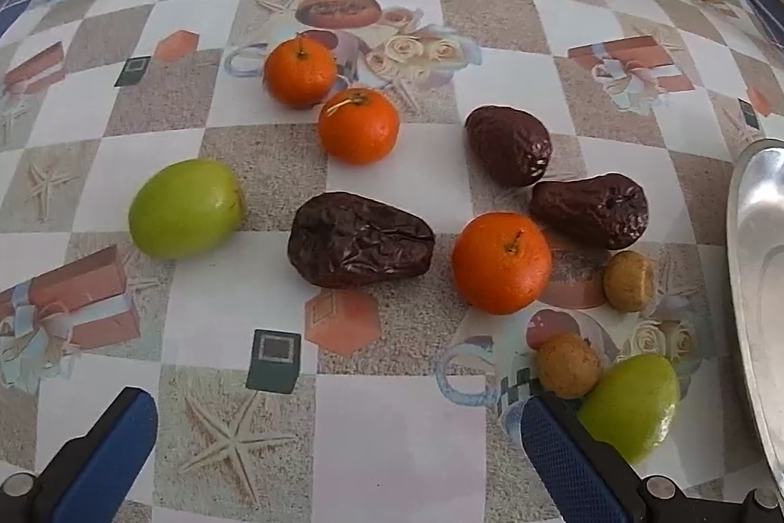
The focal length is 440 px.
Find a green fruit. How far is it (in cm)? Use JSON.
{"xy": [191, 206], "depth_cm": 16.3}
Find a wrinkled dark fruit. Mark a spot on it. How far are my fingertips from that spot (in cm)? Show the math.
Where the fingertips would meet: pixel (334, 376), depth ≈ 13.1 cm
Wrinkled dark fruit: pixel (346, 241), depth ≈ 15.5 cm
Forward = object depth - fingertip depth = 15.5 - 13.1 = 2.4 cm
Right of the fingertips ≈ 0.4 cm
Down from the fingertips ≈ -4.2 cm
Distance = √(forward² + right² + down²) = √(2.4² + 0.4² + (-4.2)²) = 4.9 cm
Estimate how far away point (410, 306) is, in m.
0.177
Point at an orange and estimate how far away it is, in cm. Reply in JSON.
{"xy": [500, 257], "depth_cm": 15.0}
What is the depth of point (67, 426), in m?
0.163
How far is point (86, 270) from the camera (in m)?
0.190
